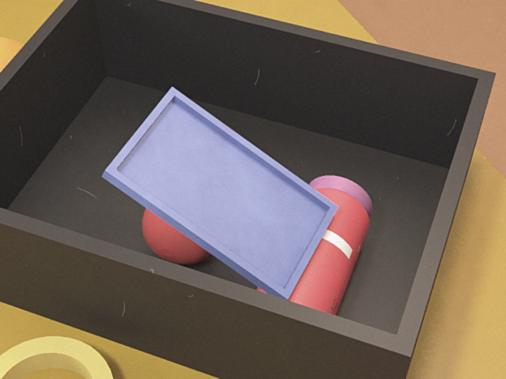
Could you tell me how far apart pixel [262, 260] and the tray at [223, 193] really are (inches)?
2.4 in

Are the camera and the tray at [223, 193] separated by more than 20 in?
yes

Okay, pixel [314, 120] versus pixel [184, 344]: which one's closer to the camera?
pixel [184, 344]

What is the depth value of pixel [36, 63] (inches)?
30.5 in

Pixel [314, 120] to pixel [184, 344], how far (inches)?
11.3 in

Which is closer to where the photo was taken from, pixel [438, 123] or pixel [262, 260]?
pixel [262, 260]

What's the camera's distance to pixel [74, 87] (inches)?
33.7 in

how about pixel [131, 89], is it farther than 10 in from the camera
yes

